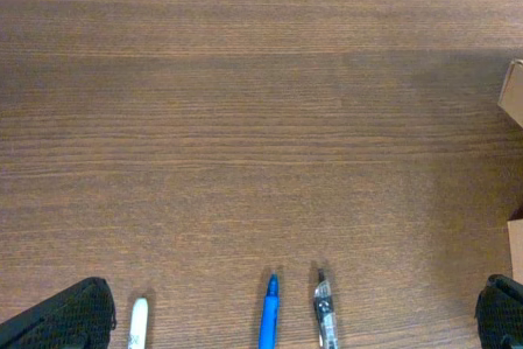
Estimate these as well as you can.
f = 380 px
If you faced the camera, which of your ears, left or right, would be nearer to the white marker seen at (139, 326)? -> right
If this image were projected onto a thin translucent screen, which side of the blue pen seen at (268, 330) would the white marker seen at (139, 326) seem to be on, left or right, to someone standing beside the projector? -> left
